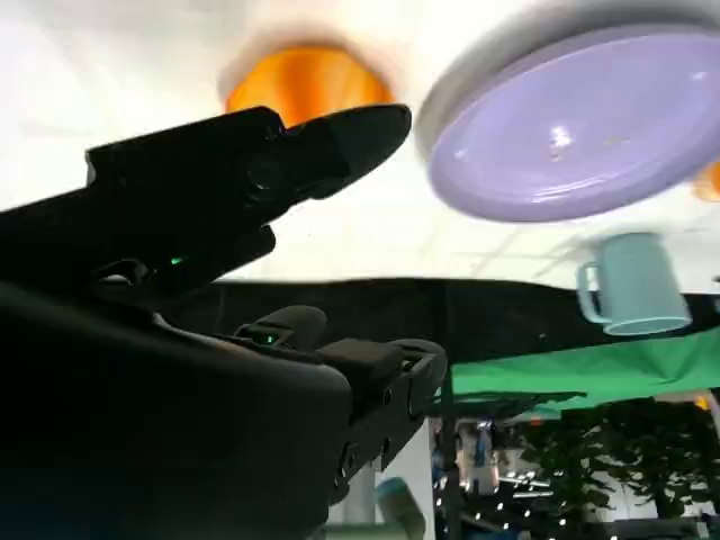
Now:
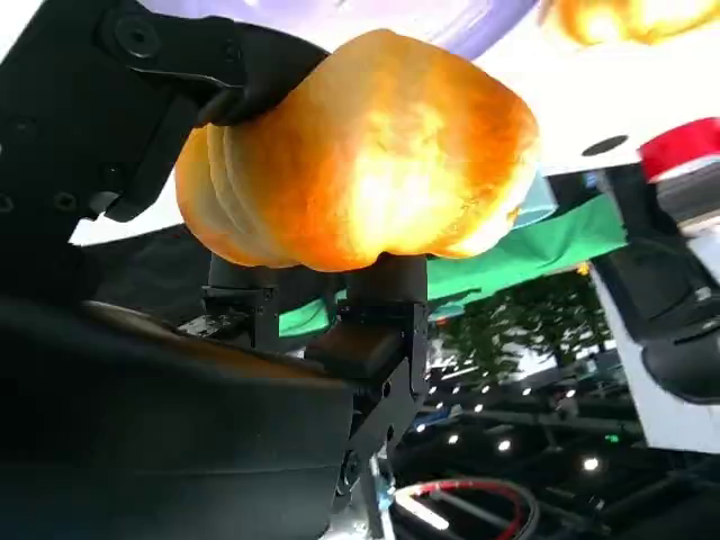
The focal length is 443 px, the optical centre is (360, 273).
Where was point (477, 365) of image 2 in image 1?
[557, 488]
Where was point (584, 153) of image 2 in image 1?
[714, 279]
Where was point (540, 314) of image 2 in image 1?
[642, 447]
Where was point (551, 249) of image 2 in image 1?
[670, 368]
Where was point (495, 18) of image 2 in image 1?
[660, 174]
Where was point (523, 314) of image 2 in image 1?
[621, 442]
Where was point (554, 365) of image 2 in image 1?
[653, 514]
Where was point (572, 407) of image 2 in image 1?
out of view
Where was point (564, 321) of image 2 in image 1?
[671, 462]
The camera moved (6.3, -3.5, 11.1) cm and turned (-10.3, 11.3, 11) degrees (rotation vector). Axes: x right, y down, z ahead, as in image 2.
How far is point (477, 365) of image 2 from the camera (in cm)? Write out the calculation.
In image 1: (557, 488)
Lens distortion: small
Without the rotation = (557, 488) rotated by (10.3, -11.3, -11) degrees = (477, 358)
Shift in y = 358 - 365 = -7 px, too small to triangulate
Depth ≈ 455.5 cm
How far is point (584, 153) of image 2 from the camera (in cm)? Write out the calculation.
In image 1: (714, 279)
Lens distortion: small
Without the rotation = (714, 279) rotated by (10.3, -11.3, -11) degrees = (584, 149)
Shift in y = 149 - 153 = -4 px, too small to triangulate
Depth ≈ 56.5 cm
